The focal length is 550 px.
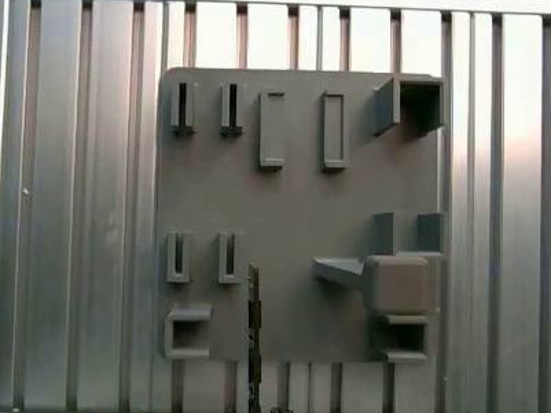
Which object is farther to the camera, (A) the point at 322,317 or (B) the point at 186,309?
(A) the point at 322,317

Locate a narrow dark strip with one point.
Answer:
[256,323]

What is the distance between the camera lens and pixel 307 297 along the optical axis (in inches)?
16.03

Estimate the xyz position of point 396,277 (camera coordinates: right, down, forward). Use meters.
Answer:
(0.058, 0.035, 0.274)

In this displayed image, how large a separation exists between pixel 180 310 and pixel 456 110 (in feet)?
0.846

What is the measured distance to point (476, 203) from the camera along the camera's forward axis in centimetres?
43.1

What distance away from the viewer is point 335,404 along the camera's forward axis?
41.2 centimetres

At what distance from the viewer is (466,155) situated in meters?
0.433

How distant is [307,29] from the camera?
1.394 feet

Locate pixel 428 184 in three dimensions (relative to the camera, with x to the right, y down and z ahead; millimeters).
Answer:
(113, -16, 422)

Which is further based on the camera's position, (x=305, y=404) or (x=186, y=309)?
(x=305, y=404)

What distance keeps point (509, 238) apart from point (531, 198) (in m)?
0.035

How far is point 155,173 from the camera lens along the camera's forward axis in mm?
404

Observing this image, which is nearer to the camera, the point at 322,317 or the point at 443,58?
the point at 322,317

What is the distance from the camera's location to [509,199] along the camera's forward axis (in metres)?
0.435

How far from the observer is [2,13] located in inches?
15.64

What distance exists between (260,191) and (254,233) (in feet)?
0.104

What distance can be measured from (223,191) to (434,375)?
211 millimetres
